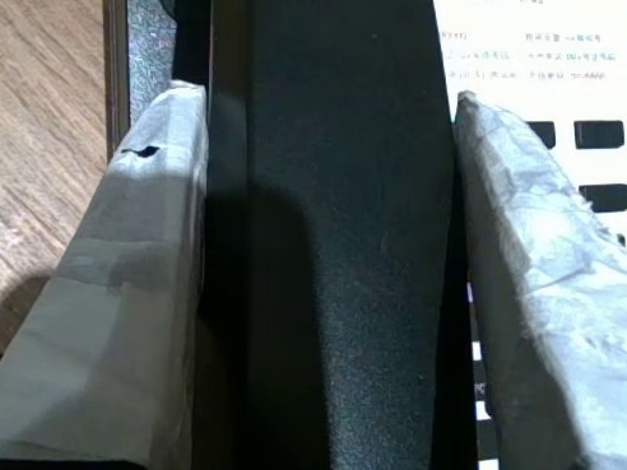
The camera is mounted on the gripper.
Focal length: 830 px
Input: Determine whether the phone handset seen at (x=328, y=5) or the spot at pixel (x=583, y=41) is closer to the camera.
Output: the phone handset seen at (x=328, y=5)
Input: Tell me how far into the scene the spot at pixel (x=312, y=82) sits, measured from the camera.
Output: 10.2 cm
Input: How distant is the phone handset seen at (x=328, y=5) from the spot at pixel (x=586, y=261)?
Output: 4.6 cm
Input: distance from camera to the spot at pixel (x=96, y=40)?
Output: 24.5 cm
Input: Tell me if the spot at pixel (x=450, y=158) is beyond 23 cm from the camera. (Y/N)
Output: N
